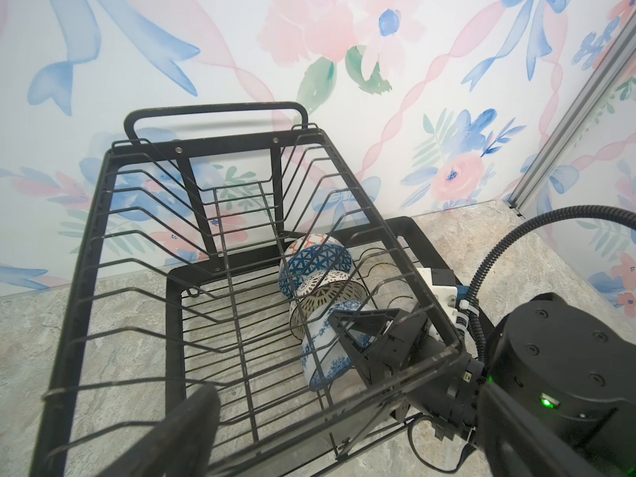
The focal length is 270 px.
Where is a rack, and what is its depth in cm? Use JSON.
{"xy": [226, 348], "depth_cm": 38.1}
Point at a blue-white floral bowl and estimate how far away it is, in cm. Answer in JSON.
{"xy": [330, 351], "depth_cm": 28.1}
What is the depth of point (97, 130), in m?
0.311
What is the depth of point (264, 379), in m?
0.364
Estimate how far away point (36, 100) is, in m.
0.276
